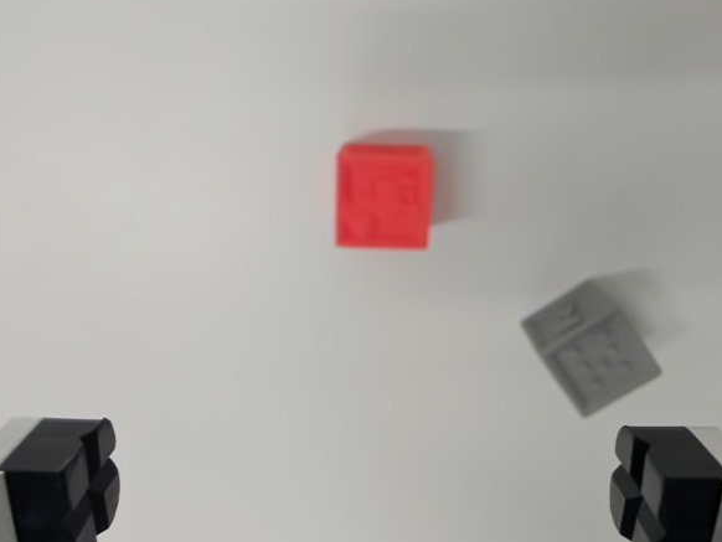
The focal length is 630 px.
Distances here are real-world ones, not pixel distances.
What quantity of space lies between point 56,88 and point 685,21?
0.383 meters

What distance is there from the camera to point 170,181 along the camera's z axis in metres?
0.411

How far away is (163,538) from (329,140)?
1.080 feet

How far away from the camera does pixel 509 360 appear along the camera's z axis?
435 millimetres

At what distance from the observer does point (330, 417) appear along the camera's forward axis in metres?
0.453

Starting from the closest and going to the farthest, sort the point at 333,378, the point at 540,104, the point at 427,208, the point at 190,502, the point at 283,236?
the point at 427,208 < the point at 540,104 < the point at 283,236 < the point at 333,378 < the point at 190,502

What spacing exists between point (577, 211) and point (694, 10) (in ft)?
0.436

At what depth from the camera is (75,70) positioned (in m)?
0.394

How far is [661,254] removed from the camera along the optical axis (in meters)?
0.409

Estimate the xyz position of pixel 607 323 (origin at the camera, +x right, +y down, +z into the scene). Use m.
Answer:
(0.147, 0.031, 0.373)

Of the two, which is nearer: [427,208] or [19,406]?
[427,208]

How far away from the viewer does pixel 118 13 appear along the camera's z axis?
384mm

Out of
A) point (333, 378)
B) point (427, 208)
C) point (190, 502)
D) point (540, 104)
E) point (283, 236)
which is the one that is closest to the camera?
point (427, 208)

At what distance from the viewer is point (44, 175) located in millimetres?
413

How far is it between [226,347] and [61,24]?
22.7 centimetres

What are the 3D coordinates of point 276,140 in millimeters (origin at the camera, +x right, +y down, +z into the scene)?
(-54, -83, 400)

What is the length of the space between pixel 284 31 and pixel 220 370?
23.0 cm

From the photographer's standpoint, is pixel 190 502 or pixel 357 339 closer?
pixel 357 339

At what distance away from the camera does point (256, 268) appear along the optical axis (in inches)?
16.71

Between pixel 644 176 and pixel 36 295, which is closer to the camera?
pixel 644 176

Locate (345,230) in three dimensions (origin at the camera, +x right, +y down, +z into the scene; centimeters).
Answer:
(-0.9, -2.4, 36.2)

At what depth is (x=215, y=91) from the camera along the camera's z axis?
394 millimetres

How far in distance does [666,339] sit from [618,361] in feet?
0.229
